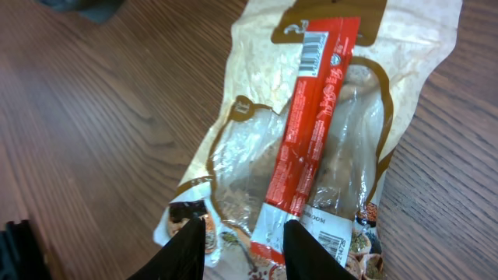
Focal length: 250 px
1. The snack bag located at column 407, row 28: lateral and vertical shift needed to align the TCP?
Roughly 102 mm right and 69 mm up.
2. Project the fingertip-to-snack bag located at column 407, row 28 vector onto the approach axis: how long is it?
Approx. 104 mm.
